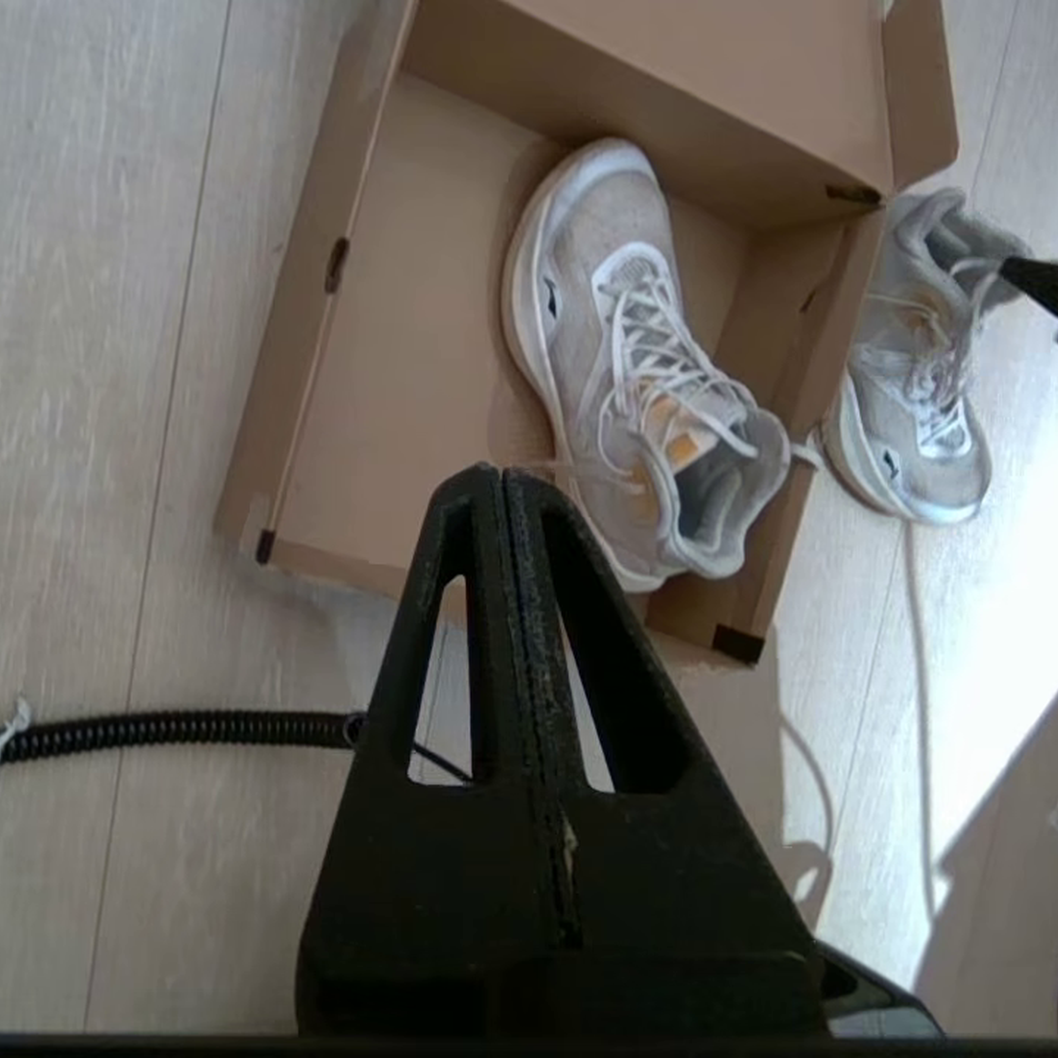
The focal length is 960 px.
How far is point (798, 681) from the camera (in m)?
0.785
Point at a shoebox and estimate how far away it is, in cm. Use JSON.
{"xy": [778, 100], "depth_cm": 56.5}
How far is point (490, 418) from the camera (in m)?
0.640
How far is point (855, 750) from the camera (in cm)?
82.1
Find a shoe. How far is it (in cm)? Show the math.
Position in the image: (908, 453)
Opposite edges: (892, 513), (976, 218)
Size in the image = sqrt((976 - 892)**2 + (513 - 218)**2) = 307 px
Physical size ~ 22.6 cm
Distance = focal length * physical size / size in the image = 960 * 22.6 / 307 = 70.7 cm
